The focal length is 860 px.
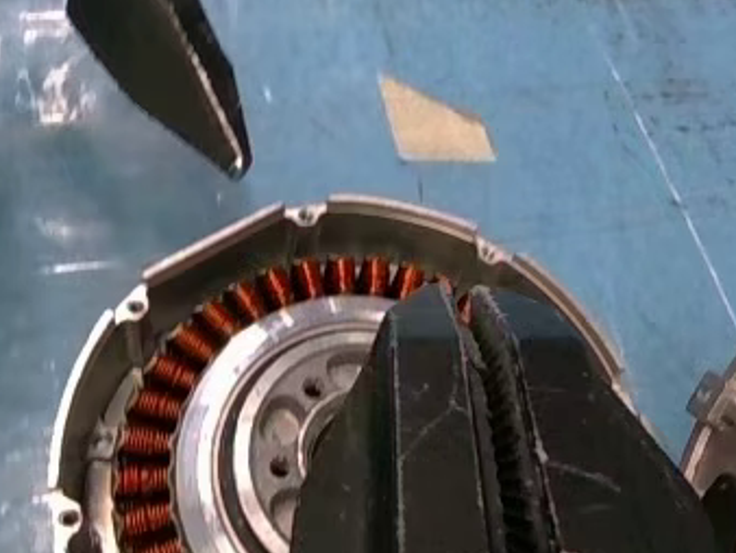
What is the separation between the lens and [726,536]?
123 millimetres

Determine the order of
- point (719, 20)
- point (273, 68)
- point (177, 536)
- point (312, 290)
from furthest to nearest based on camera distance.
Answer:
point (719, 20) → point (273, 68) → point (312, 290) → point (177, 536)

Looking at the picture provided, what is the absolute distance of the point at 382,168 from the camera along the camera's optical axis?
205 millimetres

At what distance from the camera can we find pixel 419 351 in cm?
8.0

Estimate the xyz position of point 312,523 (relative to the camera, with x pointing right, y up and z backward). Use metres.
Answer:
(-0.004, -0.019, -0.068)

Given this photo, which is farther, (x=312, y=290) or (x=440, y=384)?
(x=312, y=290)

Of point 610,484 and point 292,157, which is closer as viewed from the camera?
point 610,484

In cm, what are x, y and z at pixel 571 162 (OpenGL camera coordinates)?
(5.2, 2.9, -21.6)

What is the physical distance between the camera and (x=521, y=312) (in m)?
0.088

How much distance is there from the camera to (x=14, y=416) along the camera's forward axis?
162 millimetres

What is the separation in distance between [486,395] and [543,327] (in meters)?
0.011

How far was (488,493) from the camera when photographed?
67 millimetres

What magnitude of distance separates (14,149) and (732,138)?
182 millimetres

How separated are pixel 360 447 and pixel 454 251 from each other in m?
0.085

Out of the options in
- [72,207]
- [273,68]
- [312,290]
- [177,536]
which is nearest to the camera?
[177,536]

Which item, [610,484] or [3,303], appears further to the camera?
[3,303]

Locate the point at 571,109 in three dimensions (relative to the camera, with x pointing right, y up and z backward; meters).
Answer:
(0.054, 0.044, -0.225)

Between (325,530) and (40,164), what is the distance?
0.148 m

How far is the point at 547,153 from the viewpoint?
0.216 metres

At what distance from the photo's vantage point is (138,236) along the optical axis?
18.4 cm

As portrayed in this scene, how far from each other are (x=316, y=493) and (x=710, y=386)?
3.41 inches

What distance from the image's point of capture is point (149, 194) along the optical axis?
0.190m
